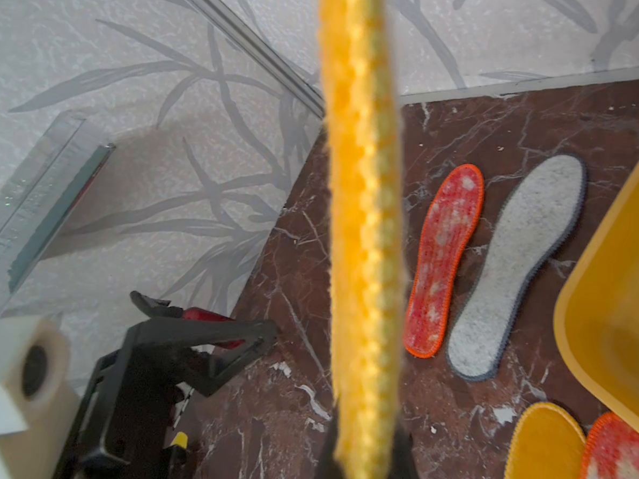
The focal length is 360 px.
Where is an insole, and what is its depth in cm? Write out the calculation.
Position in the image: (543, 203)
Edges: (456, 372), (571, 155)
Size in pixels = √((571 - 456)² + (372 - 155)²) = 246 px
Actual size ≈ 25.9 cm
Depth = focal length · actual size / size in pixels = 360 · 25.9 / 246 = 37.9 cm
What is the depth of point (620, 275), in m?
0.316
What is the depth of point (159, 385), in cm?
21.7
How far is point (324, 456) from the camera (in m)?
0.070
